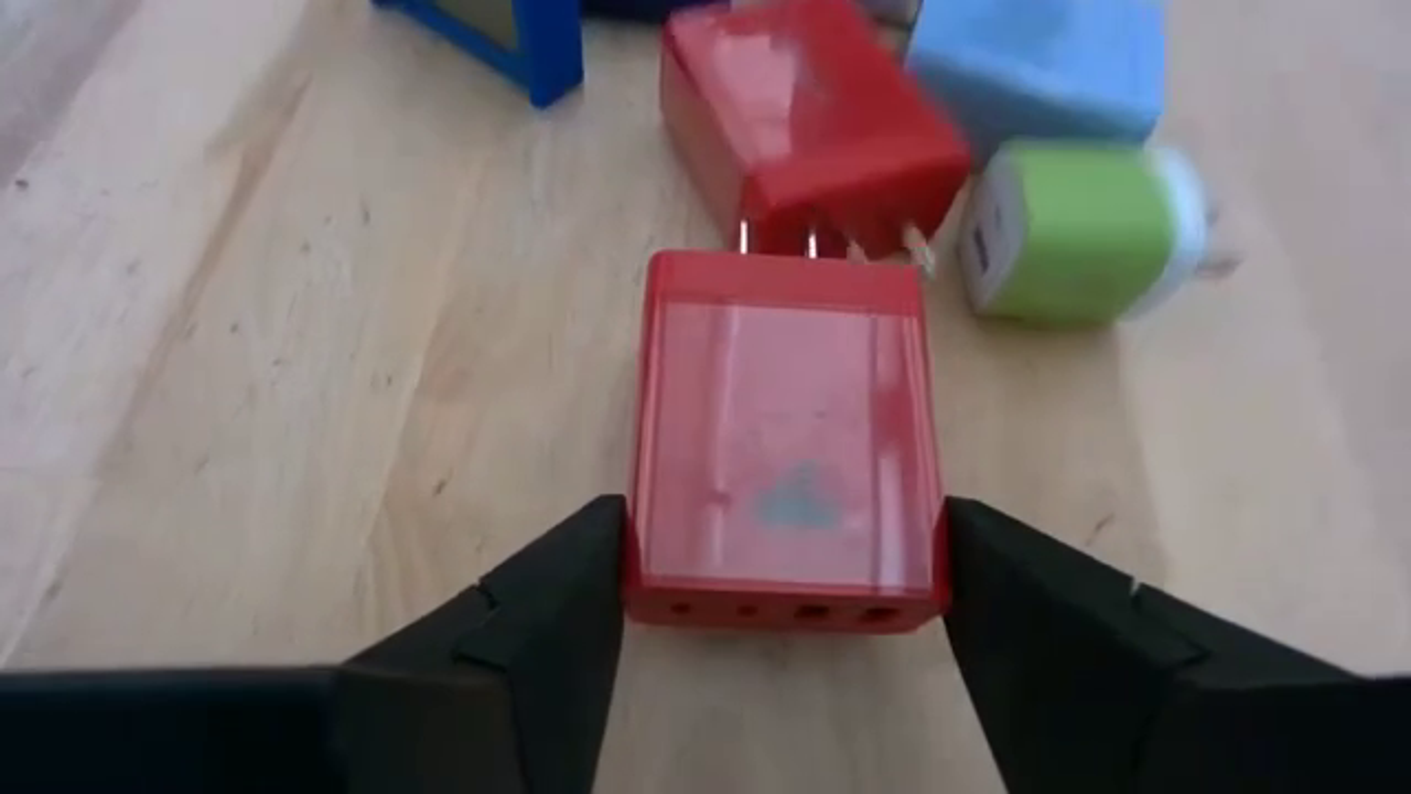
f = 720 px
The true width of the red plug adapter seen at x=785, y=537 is 41 millimeters.
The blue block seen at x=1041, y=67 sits 150 millimeters from the camera.
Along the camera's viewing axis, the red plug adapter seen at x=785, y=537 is 91 millimeters out.
